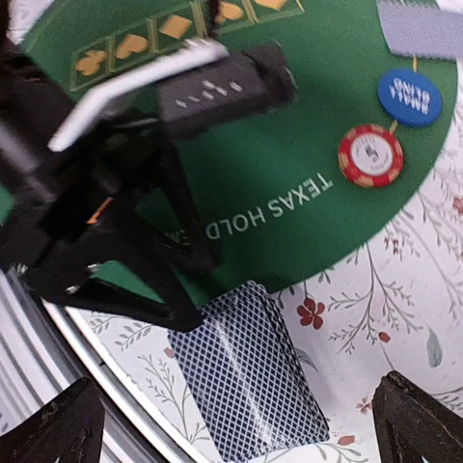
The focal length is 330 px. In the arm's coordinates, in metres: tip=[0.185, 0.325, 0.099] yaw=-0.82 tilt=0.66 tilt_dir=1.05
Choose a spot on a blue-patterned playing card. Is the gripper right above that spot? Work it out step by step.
Blue-patterned playing card: at (239, 366)
Spot straight below the gripper: (268, 353)
Error right in the picture ≈ -0.016 m
Error up in the picture ≈ -0.008 m
Picture right, in the arm's axes = (cos(yaw), sin(yaw)) = (cos(-0.82), sin(-0.82)) = (0.682, -0.731)
Picture up, in the arm's axes = (-sin(yaw), cos(yaw)) = (0.731, 0.682)
Move = error right × picture right + error up × picture up = -0.016 × (0.682, -0.731) + (-0.008) × (0.731, 0.682) = (-0.017, 0.006) m
Target = tip + move = (0.185, 0.325) + (-0.017, 0.006) = (0.168, 0.331) m
Length of the move = √((-0.017)² + 0.006²) = 0.018 m
Lined up (within 0.02 m)? 0.018 < 0.02, so yes
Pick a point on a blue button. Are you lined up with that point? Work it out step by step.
Blue button: at (409, 96)
Spot straight below the gripper: (268, 353)
Error right in the picture ≈ 0.104 m
Error up in the picture ≈ 0.159 m
Picture right, in the arm's axes = (cos(yaw), sin(yaw)) = (cos(-0.82), sin(-0.82)) = (0.682, -0.731)
Picture up, in the arm's axes = (-sin(yaw), cos(yaw)) = (0.731, 0.682)
Move = error right × picture right + error up × picture up = 0.104 × (0.682, -0.731) + 0.159 × (0.731, 0.682) = (0.187, 0.032) m
Target = tip + move = (0.185, 0.325) + (0.187, 0.032) = (0.372, 0.357) m
Length of the move = √(0.187² + 0.032²) = 0.190 m
Lined up (within 0.02 m)? 0.190 ≥ 0.02, so no
